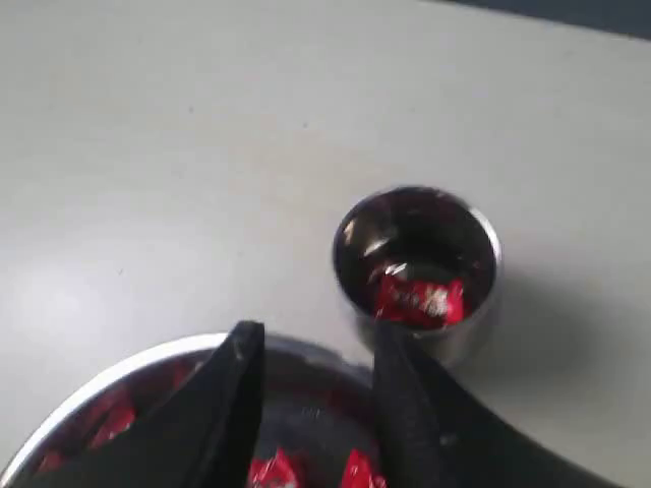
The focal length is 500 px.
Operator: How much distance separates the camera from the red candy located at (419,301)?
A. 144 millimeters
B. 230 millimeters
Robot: B.
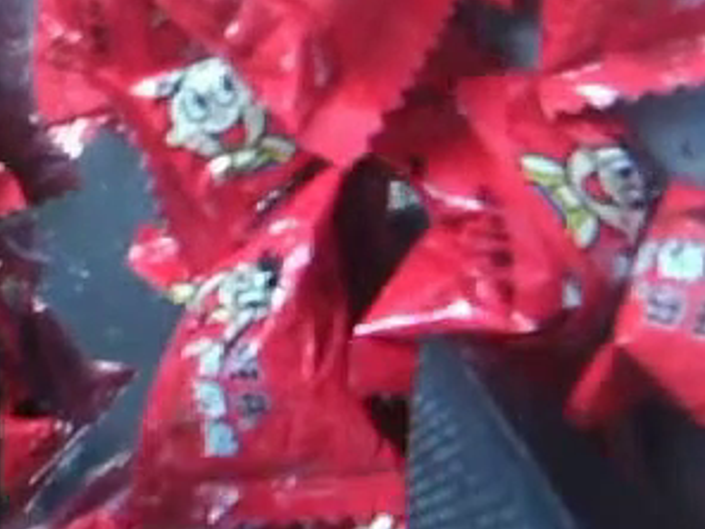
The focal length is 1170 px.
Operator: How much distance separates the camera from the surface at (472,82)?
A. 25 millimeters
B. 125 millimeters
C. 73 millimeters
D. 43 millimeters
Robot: B.
